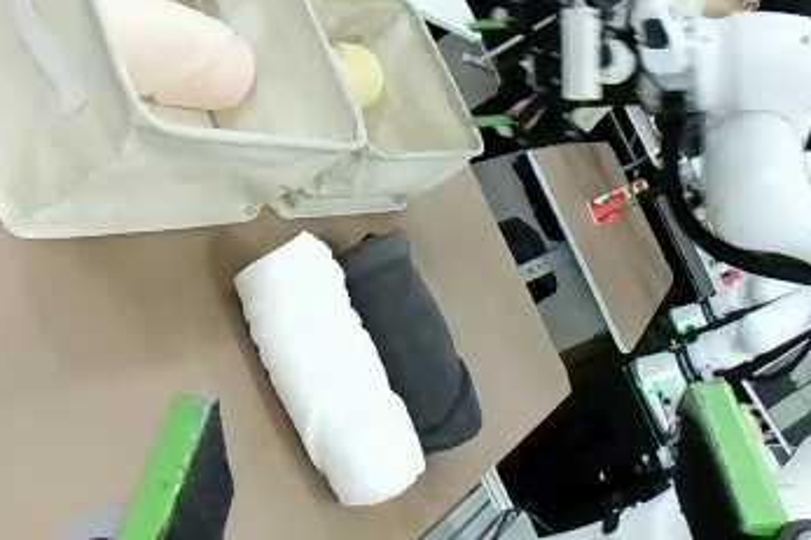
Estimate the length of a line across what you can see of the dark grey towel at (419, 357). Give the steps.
True size: about 19.9 cm
Endpoints: (367, 242), (458, 442)
Size in pixels = sqrt((458 - 367)^2 + (442 - 242)^2) = 220 px
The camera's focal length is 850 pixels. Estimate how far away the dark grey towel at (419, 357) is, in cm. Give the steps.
Depth = focal length * true size / size in pixels = 850 * 19.9 / 220 = 76.9 cm
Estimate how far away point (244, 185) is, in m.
0.64
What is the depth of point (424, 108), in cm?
99.2
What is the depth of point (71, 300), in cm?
50.5
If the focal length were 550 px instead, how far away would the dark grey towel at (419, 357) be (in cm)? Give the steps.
Depth = focal length * true size / size in pixels = 550 * 19.9 / 220 = 49.8 cm
